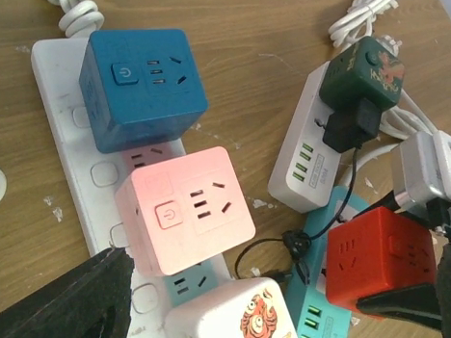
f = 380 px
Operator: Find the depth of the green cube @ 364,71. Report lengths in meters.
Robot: 0.335 meters
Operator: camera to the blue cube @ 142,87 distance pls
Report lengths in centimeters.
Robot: 21.9 centimeters
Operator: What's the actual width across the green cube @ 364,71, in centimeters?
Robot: 7.3 centimeters
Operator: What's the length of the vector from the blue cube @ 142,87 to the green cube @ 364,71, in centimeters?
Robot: 19.5 centimeters
